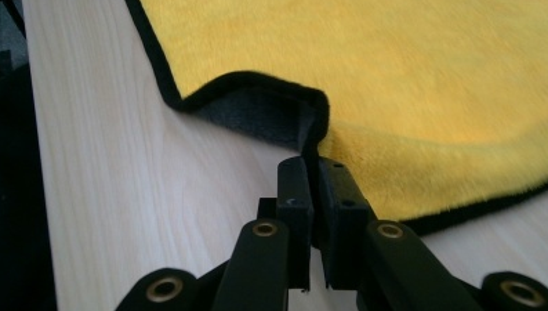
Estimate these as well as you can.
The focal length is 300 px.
true distance the surface at <58, 296> to the surface at <130, 138> (mm) = 79
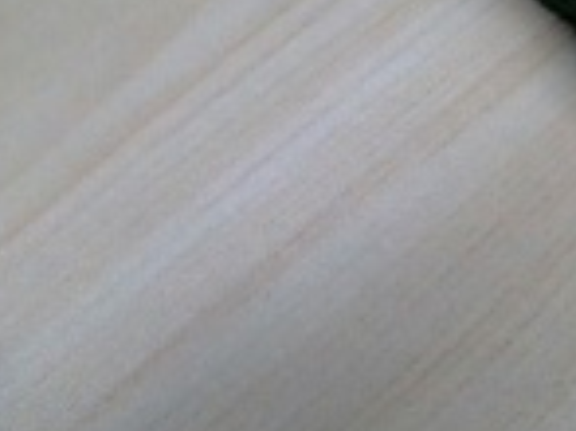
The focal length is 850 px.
true distance the surface at <76, 421> to the surface at <45, 29> (mm) = 65
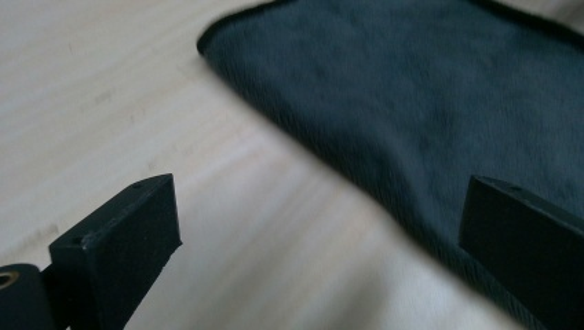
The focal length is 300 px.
true distance the surface at <320, 227> to the surface at <404, 164> (mm) = 52
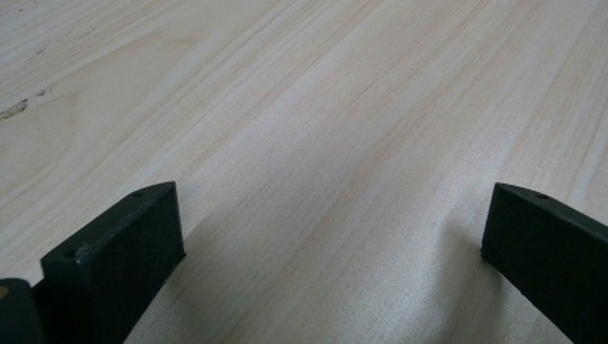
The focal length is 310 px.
true distance the surface at <43, 235> to the surface at <587, 101> (mm) = 206
